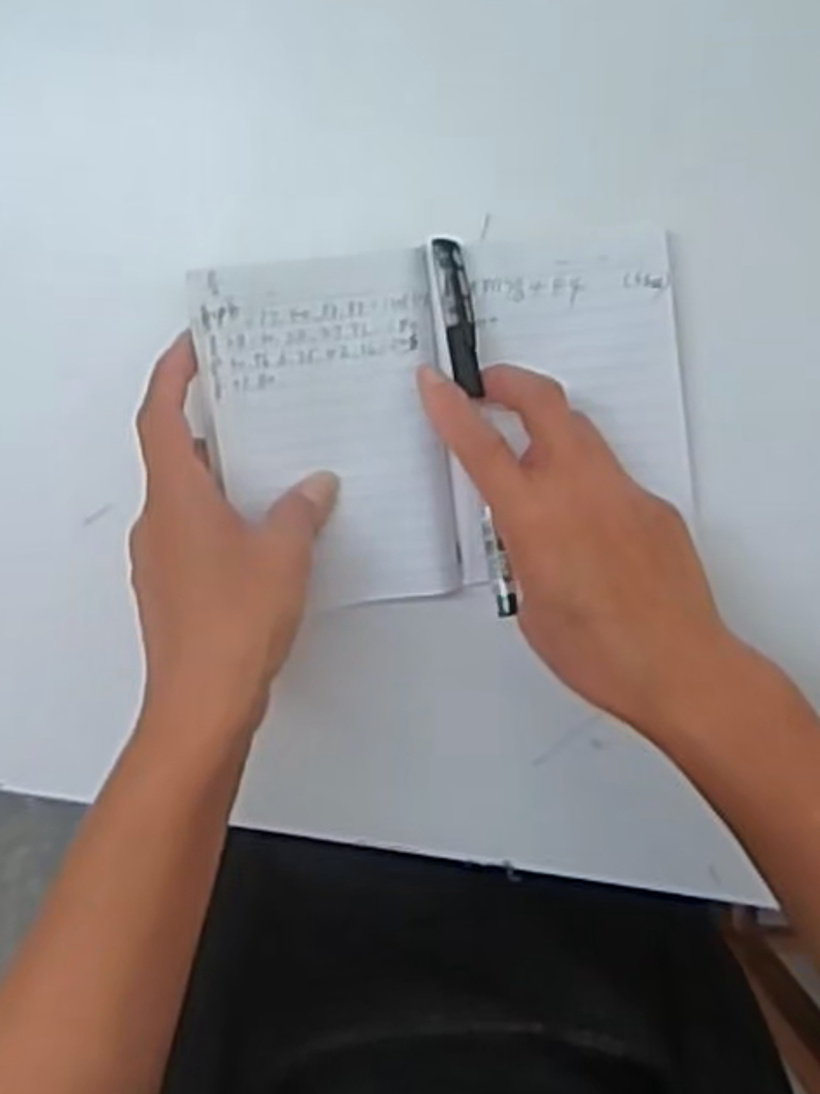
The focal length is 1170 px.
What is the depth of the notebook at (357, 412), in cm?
45.6
